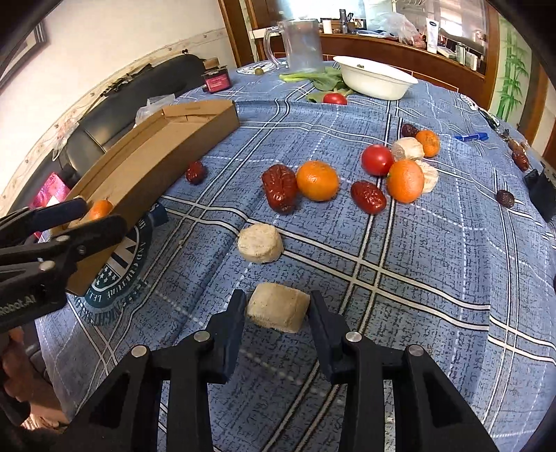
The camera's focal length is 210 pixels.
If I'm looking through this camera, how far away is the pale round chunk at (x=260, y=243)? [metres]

I'd estimate 0.137 metres.

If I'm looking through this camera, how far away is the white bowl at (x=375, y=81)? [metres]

I'd estimate 0.233 metres.

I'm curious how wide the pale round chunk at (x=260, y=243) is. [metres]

Roughly 0.029 metres.

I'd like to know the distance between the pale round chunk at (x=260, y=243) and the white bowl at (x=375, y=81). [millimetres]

About 309 millimetres apart.

